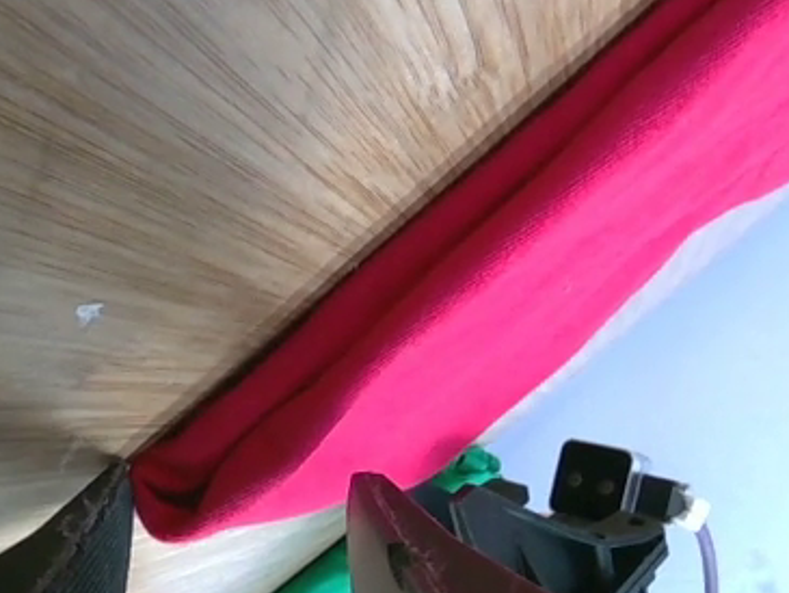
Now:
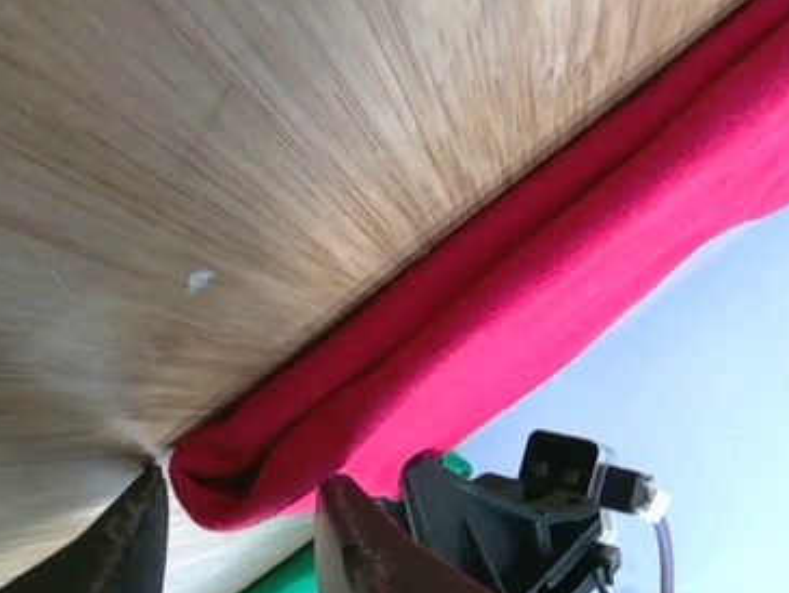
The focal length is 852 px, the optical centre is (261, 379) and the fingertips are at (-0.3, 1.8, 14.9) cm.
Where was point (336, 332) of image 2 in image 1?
[278, 346]
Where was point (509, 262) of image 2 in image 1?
[449, 260]
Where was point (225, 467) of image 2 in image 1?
[177, 482]
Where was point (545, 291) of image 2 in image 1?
[500, 277]
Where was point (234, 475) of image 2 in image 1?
[188, 489]
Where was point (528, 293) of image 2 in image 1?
[480, 281]
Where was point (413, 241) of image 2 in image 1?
[336, 256]
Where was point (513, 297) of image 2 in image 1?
[465, 287]
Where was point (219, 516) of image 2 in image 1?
[171, 529]
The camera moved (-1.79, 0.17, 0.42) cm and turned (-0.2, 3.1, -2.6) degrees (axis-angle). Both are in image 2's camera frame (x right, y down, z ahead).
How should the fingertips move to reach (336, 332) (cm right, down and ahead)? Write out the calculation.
In image 1: (278, 346)
Lens distortion: small
Without the rotation = (278, 346) rotated by (0.2, -3.1, 2.6) degrees = (233, 343)
Disparity in x = 233 − 336 = -103 px
Pixels from centre = 233 − 261 = -28 px
Depth = (focal length × move right − pixels from centre × move ahead) / disparity = (852 × (-1.79) − (-28) × 0.42) / (-103) = (-1525.08 − (-11.76)) / (-103) = -1513.32 / (-103) = 14.7 cm
Right of the camera = (x − centre x) × depth / focal length = (336 − 261) × 14.7 / 852 = 1.3 cm
Down from the camera = (y − centre y) × depth / focal length = (332 − 379) × 14.7 / 852 = -0.8 cm
From the fingertips = (right, down, depth) − fingertips = (1.3, -0.8, 14.7) − (-0.3, 1.8, 14.9) = (1.6, -2.6, -0.2) cm
Would the fingertips close on that exact spot? no
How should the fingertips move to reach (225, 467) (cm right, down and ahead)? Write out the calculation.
In image 1: (177, 482)
Lens distortion: small
Without the rotation = (177, 482) rotated by (0.2, -3.1, 2.6) degrees = (126, 475)
Disparity in x = 126 − 225 = -99 px
Pixels from centre = 126 − 261 = -135 px
Depth = (focal length × move right − pixels from centre × move ahead) / disparity = (852 × (-1.79) − (-135) × 0.42) / (-99) = (-1525.08 − (-56.7)) / (-99) = -1468.38 / (-99) = 14.8 cm
Right of the camera = (x − centre x) × depth / focal length = (225 − 261) × 14.8 / 852 = -0.6 cm
Down from the camera = (y − centre y) × depth / focal length = (467 − 379) × 14.8 / 852 = 1.5 cm
From the fingertips = (right, down, depth) − fingertips = (-0.6, 1.5, 14.8) − (-0.3, 1.8, 14.9) = (-0.3, -0.3, -0.1) cm
Would the fingertips close on that exact spot? yes
